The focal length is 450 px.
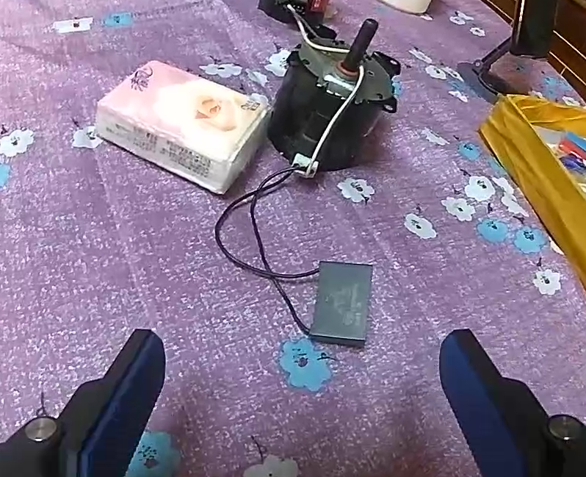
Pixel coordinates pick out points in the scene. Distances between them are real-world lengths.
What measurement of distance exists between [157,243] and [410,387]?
12.3 cm

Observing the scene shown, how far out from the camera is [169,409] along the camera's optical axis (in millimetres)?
146

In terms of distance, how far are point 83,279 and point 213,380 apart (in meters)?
0.06

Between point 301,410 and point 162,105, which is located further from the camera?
point 162,105

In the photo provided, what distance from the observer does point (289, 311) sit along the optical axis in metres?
0.19

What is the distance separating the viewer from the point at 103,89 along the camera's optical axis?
0.756 feet

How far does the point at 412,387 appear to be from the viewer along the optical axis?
0.18 metres

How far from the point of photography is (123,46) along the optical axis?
0.26 meters

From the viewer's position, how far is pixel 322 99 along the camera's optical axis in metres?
0.21

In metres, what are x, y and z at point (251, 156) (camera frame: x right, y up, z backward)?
(-0.021, 0.041, -0.223)

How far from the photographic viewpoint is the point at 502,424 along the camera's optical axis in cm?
7.5

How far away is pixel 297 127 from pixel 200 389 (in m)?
0.14

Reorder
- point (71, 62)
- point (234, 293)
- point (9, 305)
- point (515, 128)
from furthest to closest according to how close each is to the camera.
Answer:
1. point (515, 128)
2. point (71, 62)
3. point (234, 293)
4. point (9, 305)

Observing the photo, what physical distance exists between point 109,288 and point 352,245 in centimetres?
11.5

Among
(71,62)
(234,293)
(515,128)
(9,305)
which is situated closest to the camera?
(9,305)

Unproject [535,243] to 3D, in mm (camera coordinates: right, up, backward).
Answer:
(155, -5, -259)

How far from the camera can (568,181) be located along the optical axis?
0.26 meters

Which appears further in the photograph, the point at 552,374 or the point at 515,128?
the point at 515,128

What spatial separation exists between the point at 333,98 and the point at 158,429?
0.16 metres

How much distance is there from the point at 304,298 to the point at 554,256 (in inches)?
7.00

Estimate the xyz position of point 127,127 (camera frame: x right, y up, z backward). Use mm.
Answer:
(-78, 51, -198)

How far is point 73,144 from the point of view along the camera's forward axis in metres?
0.20
